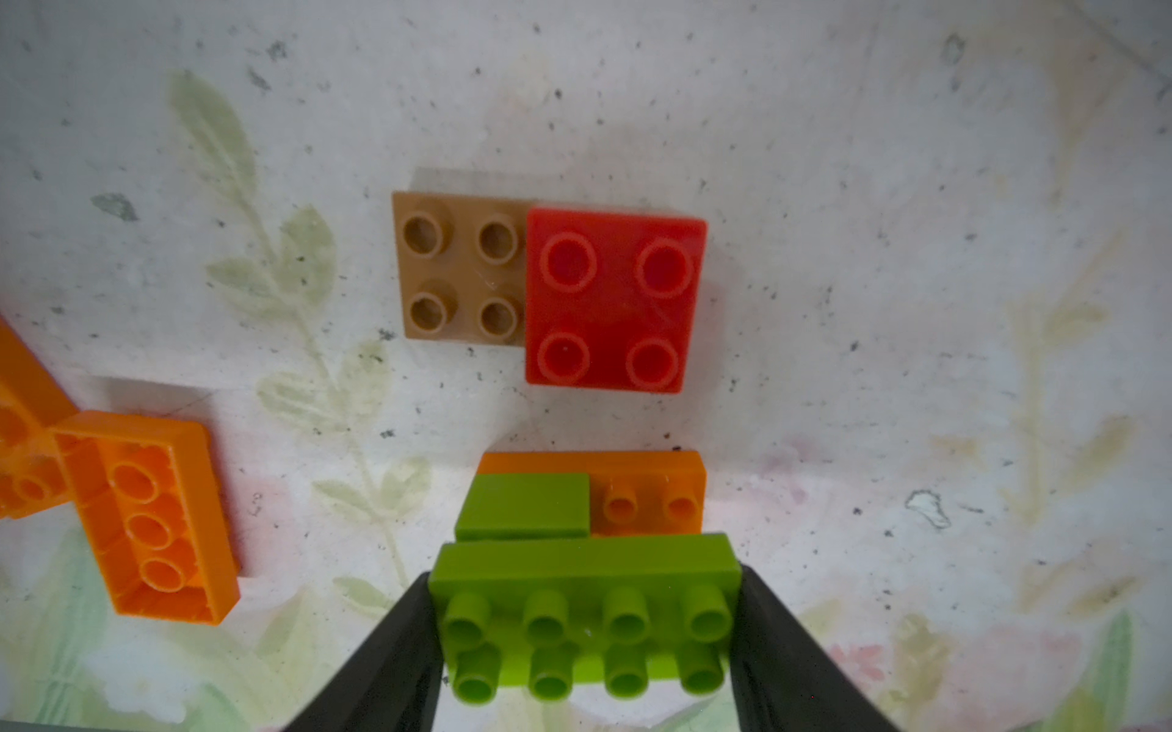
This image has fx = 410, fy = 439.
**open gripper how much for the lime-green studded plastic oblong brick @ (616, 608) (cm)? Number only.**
3.0

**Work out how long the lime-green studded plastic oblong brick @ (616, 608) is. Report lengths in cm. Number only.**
5.8

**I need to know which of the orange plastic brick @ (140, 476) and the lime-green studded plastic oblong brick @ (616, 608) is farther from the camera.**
orange plastic brick

